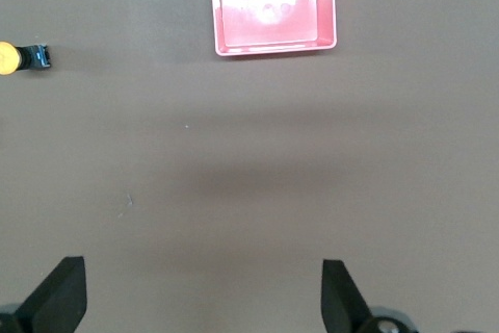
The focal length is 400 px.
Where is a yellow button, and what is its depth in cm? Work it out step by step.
Pixel: (4, 58)
Edges: (4, 42), (4, 74)
Size in the image = 74 - 42 = 32 px
Physical size ≈ 3.8 cm
Depth = focal length * physical size / size in the image = 400 * 3.8 / 32 = 47.5 cm
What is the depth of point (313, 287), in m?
0.613
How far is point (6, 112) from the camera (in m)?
0.565
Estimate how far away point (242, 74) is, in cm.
55.4
